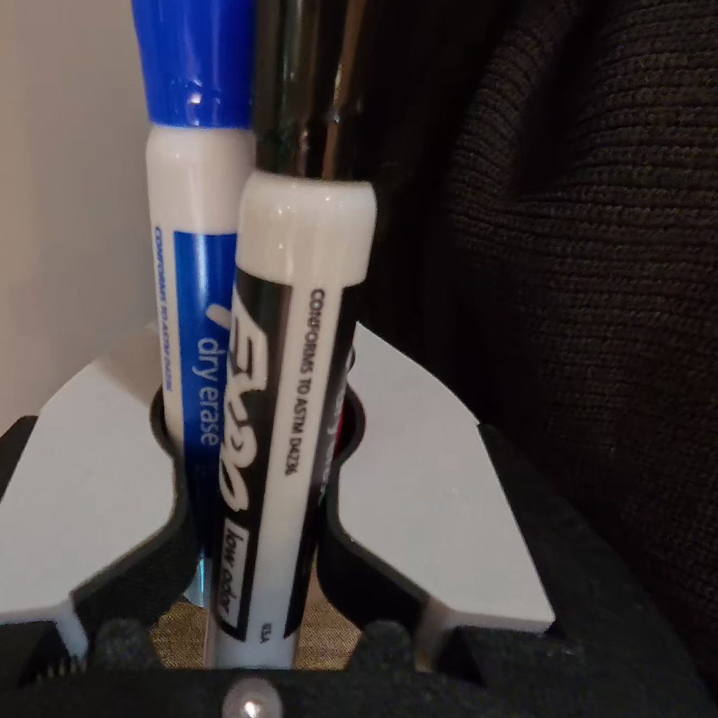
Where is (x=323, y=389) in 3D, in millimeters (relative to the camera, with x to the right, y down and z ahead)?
(-6, 4, 69)

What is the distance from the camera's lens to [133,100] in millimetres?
139

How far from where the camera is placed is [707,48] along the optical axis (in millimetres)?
204

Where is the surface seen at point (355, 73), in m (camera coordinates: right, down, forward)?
(-0.001, -0.029, 0.052)

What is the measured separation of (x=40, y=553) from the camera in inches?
2.42

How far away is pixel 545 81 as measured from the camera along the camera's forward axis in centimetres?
23.1

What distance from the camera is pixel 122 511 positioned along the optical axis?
70 millimetres

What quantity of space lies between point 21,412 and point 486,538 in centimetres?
15.0

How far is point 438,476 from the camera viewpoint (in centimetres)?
8.5

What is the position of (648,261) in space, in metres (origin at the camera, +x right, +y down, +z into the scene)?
(0.102, -0.036, 0.212)

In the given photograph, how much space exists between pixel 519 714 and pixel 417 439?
4.5cm

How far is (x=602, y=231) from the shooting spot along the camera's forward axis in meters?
0.216

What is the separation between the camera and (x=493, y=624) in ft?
0.216

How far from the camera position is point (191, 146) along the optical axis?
0.062 m
